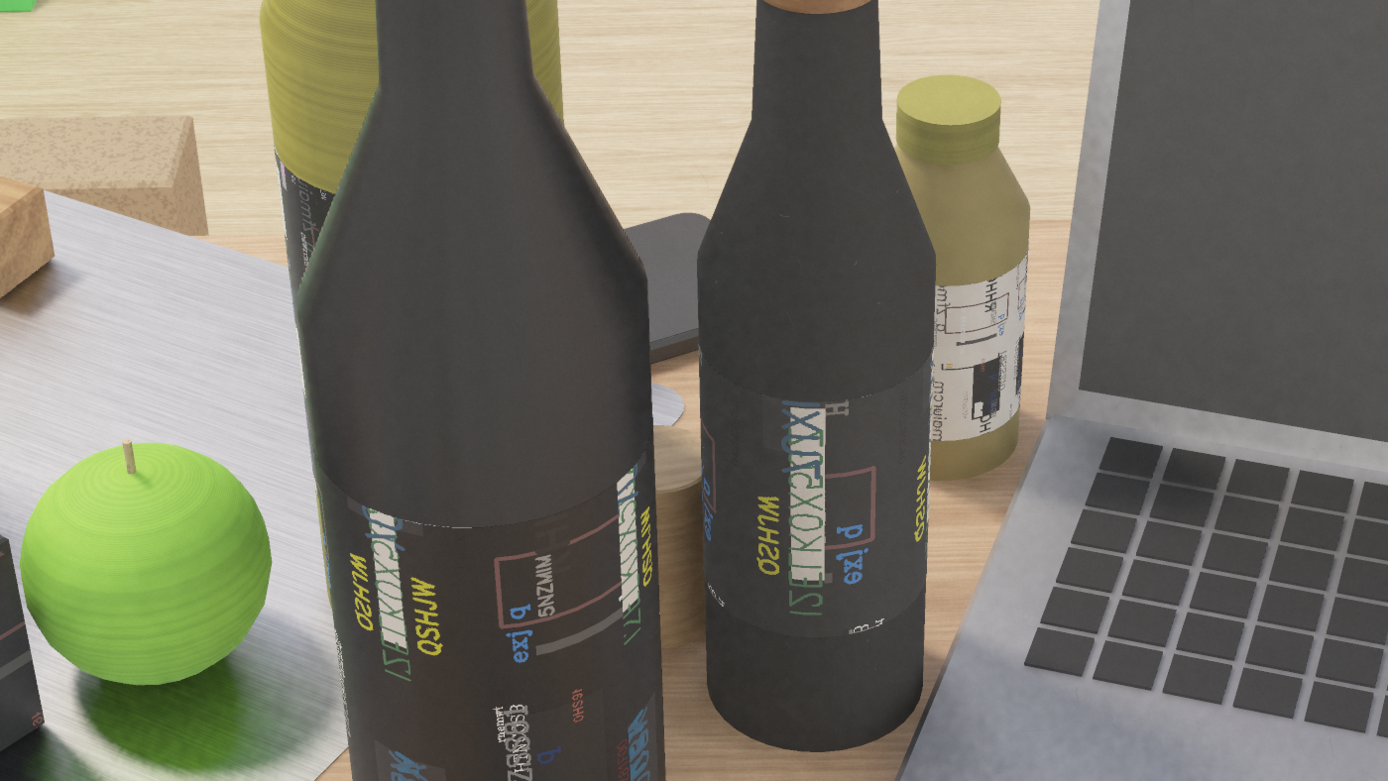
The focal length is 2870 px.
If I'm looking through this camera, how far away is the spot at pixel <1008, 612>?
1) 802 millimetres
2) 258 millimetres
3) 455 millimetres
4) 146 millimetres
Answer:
1
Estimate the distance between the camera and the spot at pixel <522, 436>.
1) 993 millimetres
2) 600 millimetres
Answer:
2
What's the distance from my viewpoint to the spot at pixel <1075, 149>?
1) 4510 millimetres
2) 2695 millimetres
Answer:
2
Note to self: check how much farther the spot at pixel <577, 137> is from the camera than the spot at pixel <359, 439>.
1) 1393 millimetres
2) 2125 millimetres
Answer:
2
